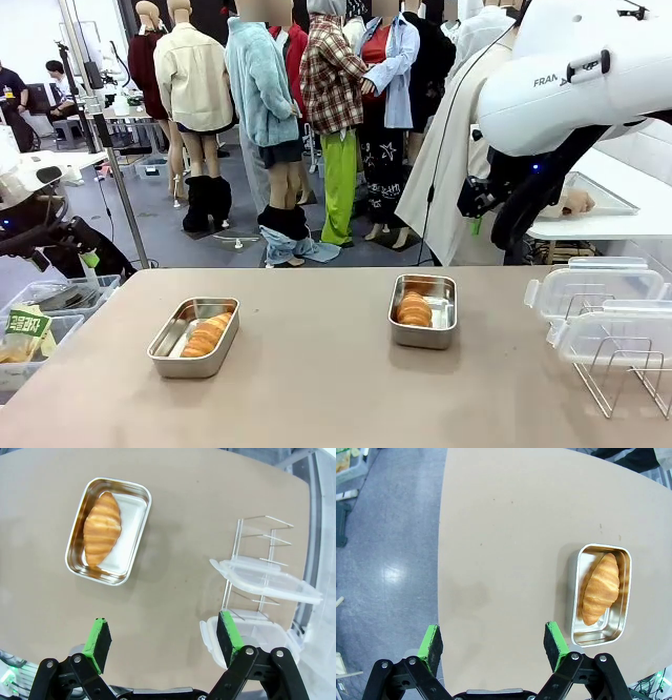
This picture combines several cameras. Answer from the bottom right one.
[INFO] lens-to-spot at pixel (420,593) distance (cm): 117
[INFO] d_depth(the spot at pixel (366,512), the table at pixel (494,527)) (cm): 74
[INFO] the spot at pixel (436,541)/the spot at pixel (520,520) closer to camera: spot at pixel (520,520)
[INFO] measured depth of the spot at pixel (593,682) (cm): 9
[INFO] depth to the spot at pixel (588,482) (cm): 33
